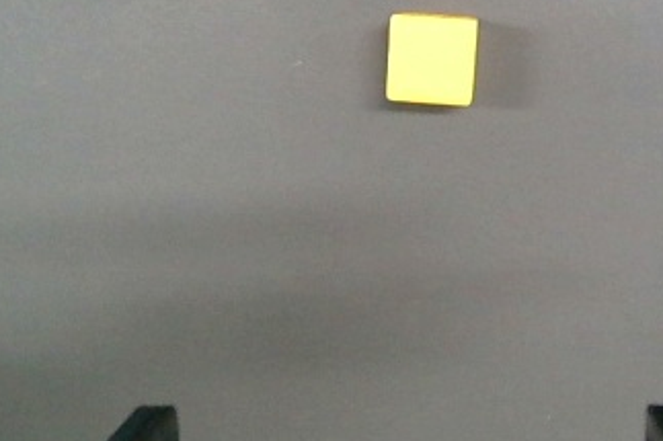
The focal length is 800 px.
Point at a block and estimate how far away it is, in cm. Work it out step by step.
Location: (432, 46)
Edge pixels: (429, 102), (434, 14)
Apparent span = sqrt((434 - 429)**2 + (102 - 14)**2) = 88 px
Physical span ~ 5.1 cm
Depth = focal length * physical span / apparent span = 800 * 5.1 / 88 = 46.4 cm
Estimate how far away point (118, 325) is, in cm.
55.7
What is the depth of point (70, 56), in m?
0.522
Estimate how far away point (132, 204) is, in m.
0.539
